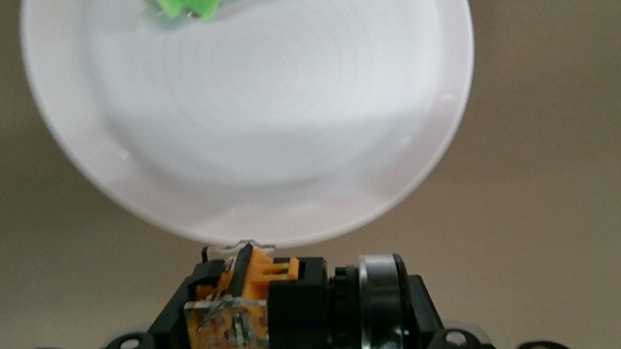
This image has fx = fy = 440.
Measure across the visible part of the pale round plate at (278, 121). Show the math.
True size ≈ 18.2 cm
Edge pixels: (24, 52), (471, 52)
Size in the image = 471 − 24 = 447 px
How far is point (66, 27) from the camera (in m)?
0.179
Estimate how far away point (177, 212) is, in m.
0.225
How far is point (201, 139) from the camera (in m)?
0.216
